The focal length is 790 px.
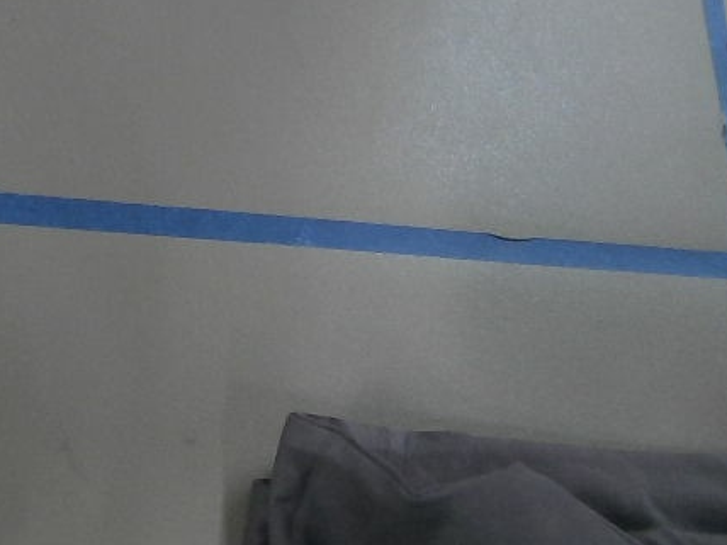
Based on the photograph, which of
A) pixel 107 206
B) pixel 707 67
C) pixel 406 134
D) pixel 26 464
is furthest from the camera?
pixel 707 67

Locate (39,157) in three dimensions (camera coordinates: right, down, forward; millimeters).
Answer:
(-102, -36, 246)

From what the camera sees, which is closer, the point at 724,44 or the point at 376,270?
the point at 376,270

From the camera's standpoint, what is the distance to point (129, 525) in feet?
0.726

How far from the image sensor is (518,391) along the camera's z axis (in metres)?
0.257

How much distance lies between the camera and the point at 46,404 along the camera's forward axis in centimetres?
22.5

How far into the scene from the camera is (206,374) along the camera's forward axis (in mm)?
237

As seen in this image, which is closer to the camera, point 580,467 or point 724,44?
point 580,467

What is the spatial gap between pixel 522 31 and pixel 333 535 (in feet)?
0.634

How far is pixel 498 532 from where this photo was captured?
0.240 metres

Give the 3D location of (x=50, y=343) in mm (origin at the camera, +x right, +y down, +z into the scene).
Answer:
(-92, 21, 230)

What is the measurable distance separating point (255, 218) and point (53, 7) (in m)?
0.100

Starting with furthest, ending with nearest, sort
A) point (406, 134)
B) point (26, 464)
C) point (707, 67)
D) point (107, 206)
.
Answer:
point (707, 67), point (406, 134), point (107, 206), point (26, 464)

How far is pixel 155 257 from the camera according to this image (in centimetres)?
24.4

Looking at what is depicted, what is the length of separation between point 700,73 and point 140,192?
219 mm

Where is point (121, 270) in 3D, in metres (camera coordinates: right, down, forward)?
(-0.074, -0.001, 0.241)

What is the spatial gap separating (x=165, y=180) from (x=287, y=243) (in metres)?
0.044

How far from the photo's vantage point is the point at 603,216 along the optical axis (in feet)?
0.928

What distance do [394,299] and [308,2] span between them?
0.113m

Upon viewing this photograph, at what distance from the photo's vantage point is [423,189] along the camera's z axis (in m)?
0.270

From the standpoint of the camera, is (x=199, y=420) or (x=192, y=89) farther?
(x=192, y=89)

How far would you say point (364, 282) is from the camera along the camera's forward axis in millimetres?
256

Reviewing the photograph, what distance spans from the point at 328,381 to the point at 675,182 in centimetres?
15.1
